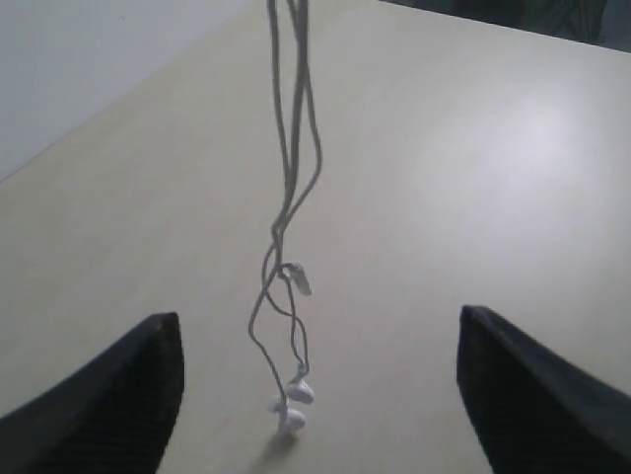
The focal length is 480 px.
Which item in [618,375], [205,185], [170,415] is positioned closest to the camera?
[170,415]

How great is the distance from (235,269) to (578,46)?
0.547m

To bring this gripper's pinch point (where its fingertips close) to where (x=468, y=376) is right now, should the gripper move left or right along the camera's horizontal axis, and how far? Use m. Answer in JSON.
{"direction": "right", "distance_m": 0.034}

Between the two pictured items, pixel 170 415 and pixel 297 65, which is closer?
pixel 170 415

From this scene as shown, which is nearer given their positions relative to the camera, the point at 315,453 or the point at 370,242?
the point at 315,453

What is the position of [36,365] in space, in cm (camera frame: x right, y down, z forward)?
(-19.8, 10.8, 35.0)

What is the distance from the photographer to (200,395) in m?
0.333

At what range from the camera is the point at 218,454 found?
30.8cm

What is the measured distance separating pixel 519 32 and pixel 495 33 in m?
0.033

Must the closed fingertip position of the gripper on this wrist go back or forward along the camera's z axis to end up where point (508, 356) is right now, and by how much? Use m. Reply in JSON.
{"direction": "back", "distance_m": 0.027}

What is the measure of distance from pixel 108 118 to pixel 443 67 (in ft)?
1.339

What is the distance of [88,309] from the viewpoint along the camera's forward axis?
382 millimetres

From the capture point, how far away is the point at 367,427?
12.50 inches

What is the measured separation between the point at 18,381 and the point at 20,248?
5.12 inches

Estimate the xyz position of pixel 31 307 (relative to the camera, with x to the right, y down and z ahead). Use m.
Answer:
(-0.221, 0.072, 0.384)

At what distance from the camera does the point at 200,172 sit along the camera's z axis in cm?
49.0

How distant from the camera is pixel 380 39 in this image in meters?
0.669

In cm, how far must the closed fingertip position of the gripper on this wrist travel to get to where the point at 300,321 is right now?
25.5

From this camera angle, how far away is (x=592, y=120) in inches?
21.07

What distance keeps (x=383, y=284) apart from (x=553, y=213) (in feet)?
0.585

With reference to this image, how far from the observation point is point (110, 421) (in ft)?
0.269

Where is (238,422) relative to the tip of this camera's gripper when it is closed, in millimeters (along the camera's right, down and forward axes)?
(-51, 104, 201)

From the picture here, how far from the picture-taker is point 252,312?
0.372 meters

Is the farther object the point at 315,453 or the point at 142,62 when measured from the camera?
the point at 142,62

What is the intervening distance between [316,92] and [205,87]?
13.7cm

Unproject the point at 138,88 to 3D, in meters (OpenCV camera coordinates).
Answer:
(-0.214, -0.154, 0.597)

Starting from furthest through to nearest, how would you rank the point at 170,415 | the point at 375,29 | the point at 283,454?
1. the point at 375,29
2. the point at 283,454
3. the point at 170,415
